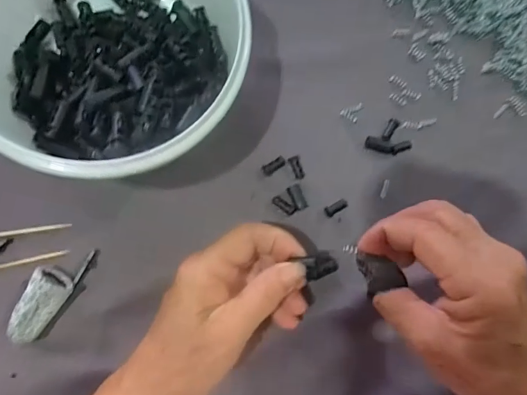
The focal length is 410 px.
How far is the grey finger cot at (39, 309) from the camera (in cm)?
25.7
